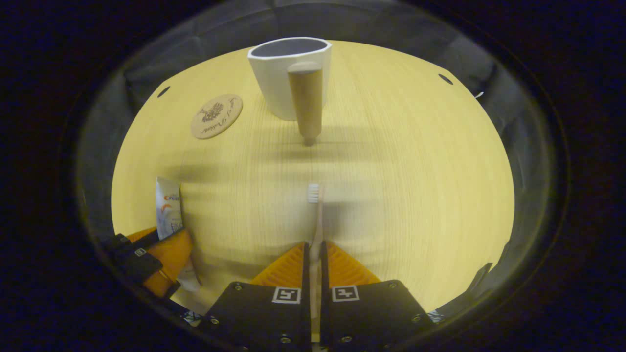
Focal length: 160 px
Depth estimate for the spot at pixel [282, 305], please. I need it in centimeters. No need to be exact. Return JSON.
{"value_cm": 6}
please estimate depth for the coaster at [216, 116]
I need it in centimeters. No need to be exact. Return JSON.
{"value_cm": 19}
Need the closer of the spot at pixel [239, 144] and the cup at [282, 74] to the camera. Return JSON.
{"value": "cup at [282, 74]"}
